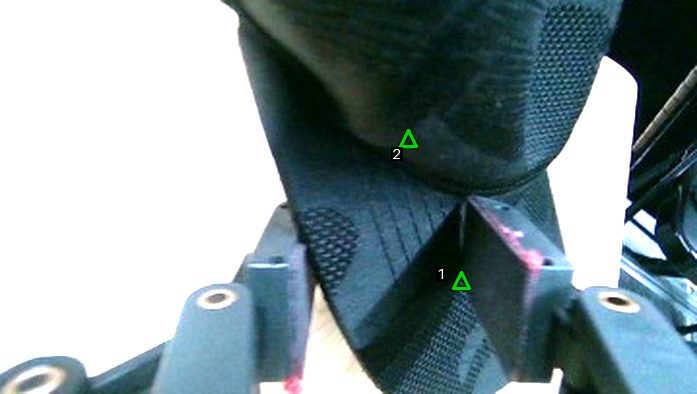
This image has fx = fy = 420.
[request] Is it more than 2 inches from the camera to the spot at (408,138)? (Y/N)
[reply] Y.
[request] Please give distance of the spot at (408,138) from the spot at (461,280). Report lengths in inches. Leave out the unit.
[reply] 1.6
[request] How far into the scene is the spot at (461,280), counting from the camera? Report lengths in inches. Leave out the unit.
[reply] 4.3
